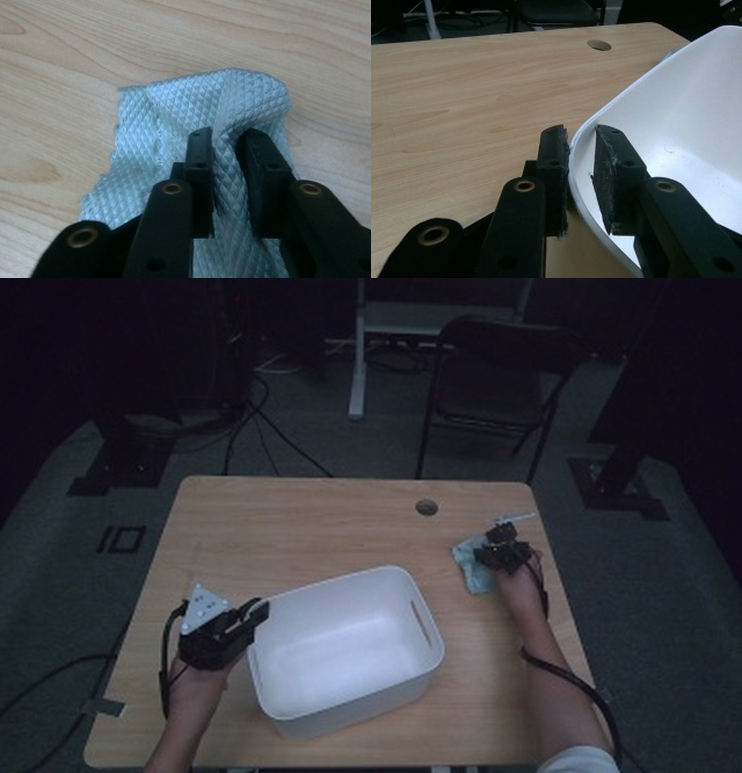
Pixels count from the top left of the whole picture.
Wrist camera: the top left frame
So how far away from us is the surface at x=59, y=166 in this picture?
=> The camera is 119 mm from the surface at x=59, y=166.
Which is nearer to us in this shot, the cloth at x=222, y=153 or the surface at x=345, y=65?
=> Closer: the cloth at x=222, y=153
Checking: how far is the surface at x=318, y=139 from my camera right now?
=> 115 mm.
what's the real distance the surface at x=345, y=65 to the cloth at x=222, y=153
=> Somewhere around 95 mm.
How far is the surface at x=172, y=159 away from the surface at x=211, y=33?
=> They're about 85 mm apart.
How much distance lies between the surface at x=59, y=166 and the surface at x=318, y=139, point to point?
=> 120 mm or so.
